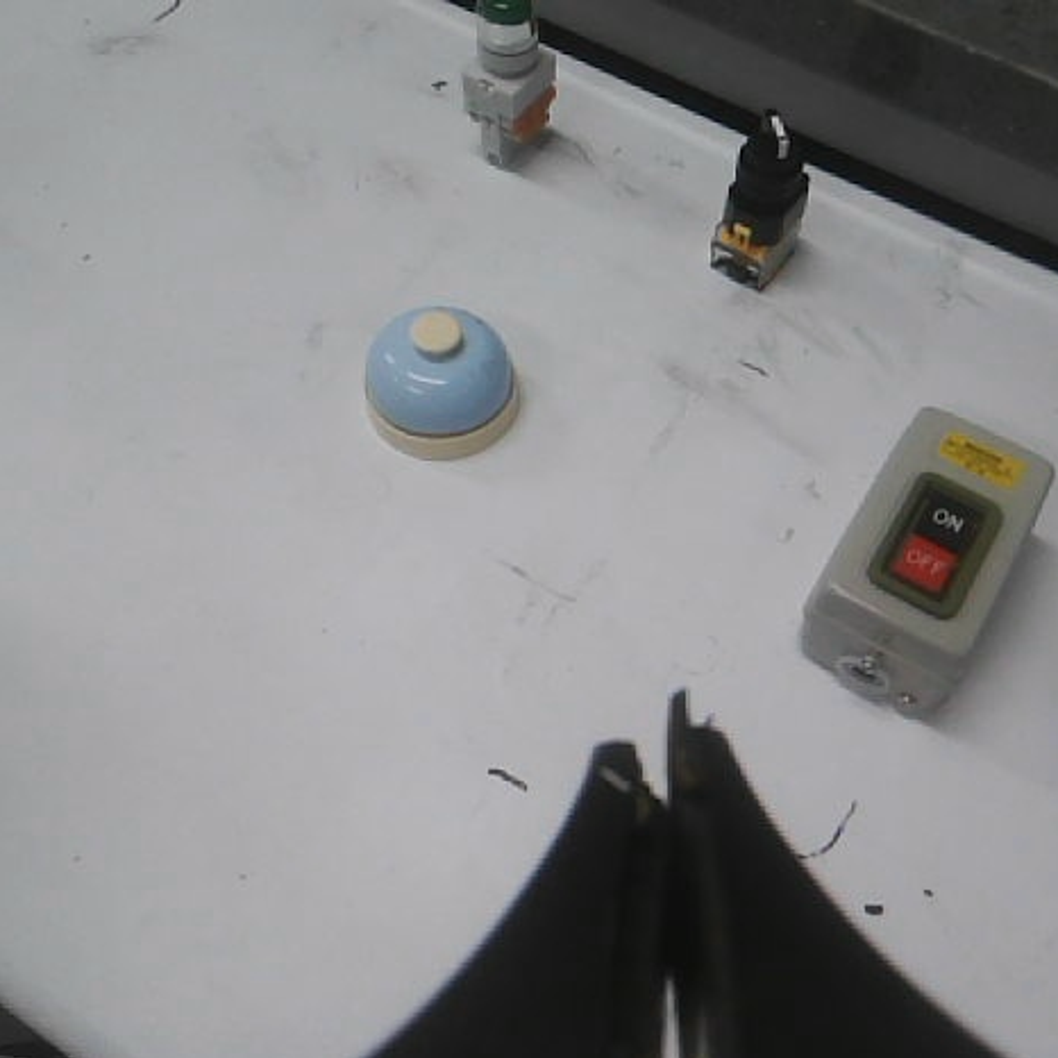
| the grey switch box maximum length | 11 cm |
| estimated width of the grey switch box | 5 cm |
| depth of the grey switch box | 38 cm |
